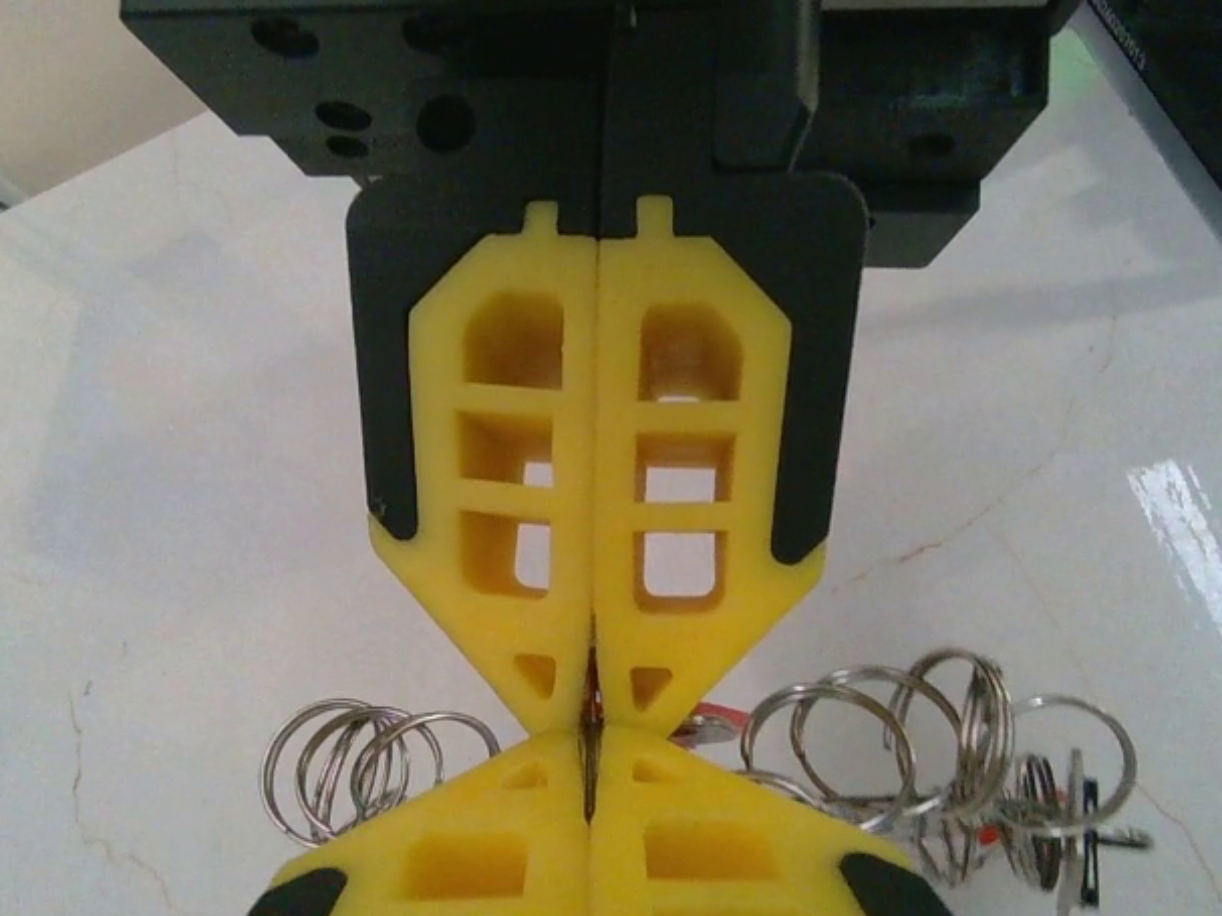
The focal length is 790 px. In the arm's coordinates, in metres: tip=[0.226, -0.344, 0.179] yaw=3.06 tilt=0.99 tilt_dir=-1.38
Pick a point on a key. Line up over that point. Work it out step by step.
Key: pixel (588, 689)
Spot straight below the gripper: (807, 847)
Offset right in the picture ≈ 0.000 m
Offset up in the picture ≈ 0.009 m
Picture right, in the arm's axes = (cos(yaw), sin(yaw)) = (cos(3.06), sin(3.06)) = (-0.997, 0.082)
Picture up, in the arm's axes = (-sin(yaw), cos(yaw)) = (-0.082, -0.997)
Move = offset right × picture right + offset up × picture up = 0.000 × (-0.997, 0.082) + 0.009 × (-0.082, -0.997) = (-0.001, -0.009) m
Target = tip + move = (0.226, -0.344) + (-0.001, -0.009) = (0.225, -0.353) m
Length of the move = √((-0.001)² + (-0.009)²) = 0.009 m
Lined up before the move (within 0.02 m)? 0.009 < 0.02, so yes
